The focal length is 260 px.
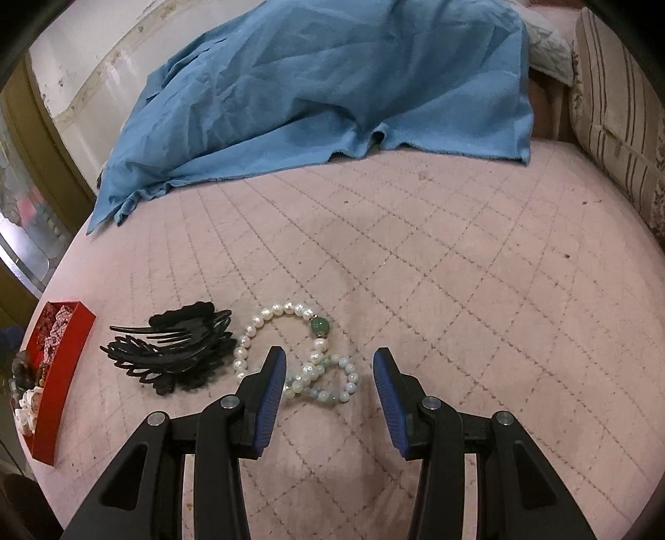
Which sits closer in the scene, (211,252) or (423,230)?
(423,230)

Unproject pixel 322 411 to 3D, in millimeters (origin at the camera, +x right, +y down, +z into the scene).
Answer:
(-3, 70, 132)

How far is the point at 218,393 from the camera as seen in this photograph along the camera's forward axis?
15.1 centimetres

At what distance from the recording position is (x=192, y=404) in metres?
0.15

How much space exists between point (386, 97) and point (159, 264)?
38.1cm

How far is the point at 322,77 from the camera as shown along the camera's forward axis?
26.3 cm

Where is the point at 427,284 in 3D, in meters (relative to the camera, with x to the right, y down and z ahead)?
(0.067, -0.002, 0.164)

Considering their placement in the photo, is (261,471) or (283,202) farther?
(283,202)

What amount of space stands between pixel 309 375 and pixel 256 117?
38.0 centimetres

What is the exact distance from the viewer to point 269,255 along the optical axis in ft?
0.72

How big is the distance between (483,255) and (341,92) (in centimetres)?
28.7

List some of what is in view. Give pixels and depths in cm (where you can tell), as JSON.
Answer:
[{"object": "red tray", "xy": [62, 366]}, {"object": "small pale bead bracelet", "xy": [333, 384]}, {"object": "pink quilted bed", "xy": [457, 266], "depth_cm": 16.5}, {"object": "crumpled blue sheet", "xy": [333, 83], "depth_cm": 26.8}, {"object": "bigger pearl bracelet", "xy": [266, 328]}]

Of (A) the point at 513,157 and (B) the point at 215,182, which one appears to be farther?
(B) the point at 215,182

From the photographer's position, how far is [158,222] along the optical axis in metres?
0.34

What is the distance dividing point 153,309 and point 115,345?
91 mm

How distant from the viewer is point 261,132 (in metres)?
0.35

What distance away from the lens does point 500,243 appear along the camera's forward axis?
0.17 meters

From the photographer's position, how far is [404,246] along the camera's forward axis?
189 millimetres
